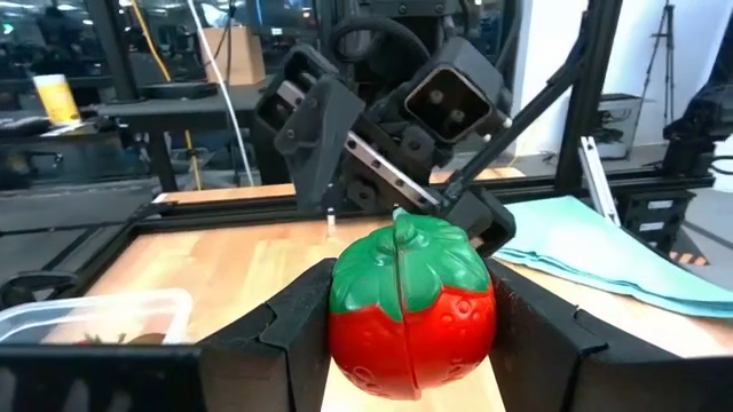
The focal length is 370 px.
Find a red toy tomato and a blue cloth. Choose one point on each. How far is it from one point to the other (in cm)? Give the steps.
Red toy tomato: pixel (414, 303), depth ~ 8.0 cm
Blue cloth: pixel (568, 244), depth ~ 49.4 cm
Difference in the image plane ~ 25.8 cm
Depth difference = 49.4 - 8.0 = 41.4 cm
Distance = sqrt(difference in the image plane**2 + depth difference**2) = sqrt(25.8**2 + 41.4**2) = 48.8 cm
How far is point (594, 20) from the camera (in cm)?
52.4
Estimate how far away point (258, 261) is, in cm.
50.3
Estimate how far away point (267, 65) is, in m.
1.138
